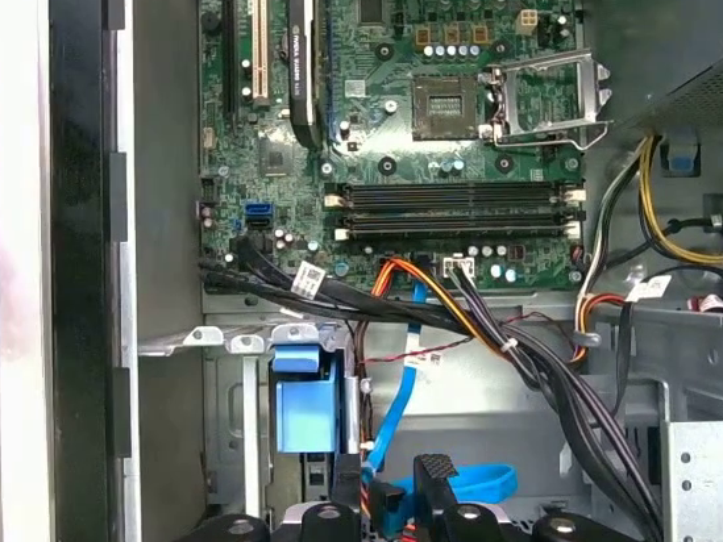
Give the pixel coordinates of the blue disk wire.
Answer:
(398, 411)

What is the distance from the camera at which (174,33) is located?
11.35 inches

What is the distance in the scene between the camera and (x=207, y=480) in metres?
0.342

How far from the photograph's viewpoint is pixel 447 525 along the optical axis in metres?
0.109

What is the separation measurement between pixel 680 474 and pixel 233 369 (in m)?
0.258

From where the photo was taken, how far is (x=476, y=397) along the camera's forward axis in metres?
0.353

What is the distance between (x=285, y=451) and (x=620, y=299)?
0.714 feet

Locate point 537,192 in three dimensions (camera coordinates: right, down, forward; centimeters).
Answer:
(11.1, -4.9, 33.1)

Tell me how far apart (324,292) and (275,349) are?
77 millimetres

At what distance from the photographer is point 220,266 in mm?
305

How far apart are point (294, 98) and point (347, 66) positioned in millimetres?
89

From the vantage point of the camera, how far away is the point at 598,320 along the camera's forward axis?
0.316 m

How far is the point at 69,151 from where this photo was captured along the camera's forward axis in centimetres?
17.9

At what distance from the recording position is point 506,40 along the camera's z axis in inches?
13.44

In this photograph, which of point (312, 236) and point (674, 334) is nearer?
point (674, 334)

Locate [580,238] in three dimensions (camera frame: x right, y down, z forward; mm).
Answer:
(141, -21, 339)

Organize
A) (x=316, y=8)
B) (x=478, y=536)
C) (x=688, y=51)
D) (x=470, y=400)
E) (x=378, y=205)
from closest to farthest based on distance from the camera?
(x=478, y=536), (x=688, y=51), (x=316, y=8), (x=378, y=205), (x=470, y=400)

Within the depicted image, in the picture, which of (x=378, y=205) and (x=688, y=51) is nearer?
(x=688, y=51)
